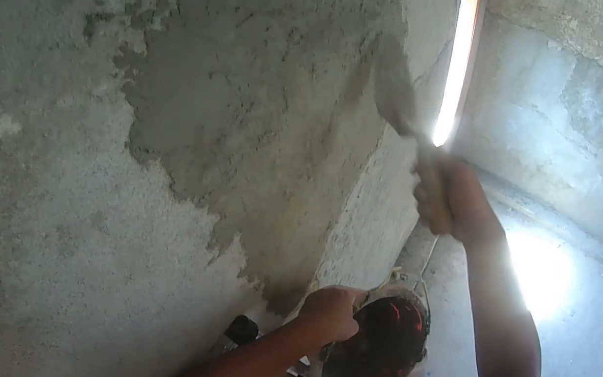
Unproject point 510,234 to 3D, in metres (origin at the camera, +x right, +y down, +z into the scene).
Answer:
(1.834, 0.362, 2.188)

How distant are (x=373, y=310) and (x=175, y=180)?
58.5 cm

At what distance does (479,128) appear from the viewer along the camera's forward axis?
2271 mm

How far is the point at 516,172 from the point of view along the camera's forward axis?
219.2 cm

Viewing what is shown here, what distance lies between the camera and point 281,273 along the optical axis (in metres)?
0.502

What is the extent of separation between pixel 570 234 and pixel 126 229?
9.848 ft

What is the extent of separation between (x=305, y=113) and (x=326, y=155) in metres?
0.109

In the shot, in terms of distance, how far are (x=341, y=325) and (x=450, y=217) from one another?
0.730ft

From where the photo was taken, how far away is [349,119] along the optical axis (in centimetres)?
46.5

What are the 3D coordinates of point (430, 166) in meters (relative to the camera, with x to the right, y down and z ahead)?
(0.160, -0.030, 0.354)

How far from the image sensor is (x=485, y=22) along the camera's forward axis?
1.636 m

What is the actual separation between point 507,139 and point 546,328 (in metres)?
1.627

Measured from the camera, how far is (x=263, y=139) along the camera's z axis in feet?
1.019

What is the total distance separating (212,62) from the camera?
21.5cm

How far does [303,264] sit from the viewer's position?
576mm

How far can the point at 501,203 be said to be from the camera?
2.319m

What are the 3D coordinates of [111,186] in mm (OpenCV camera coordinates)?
(-133, -5, 182)

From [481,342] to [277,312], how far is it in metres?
0.391
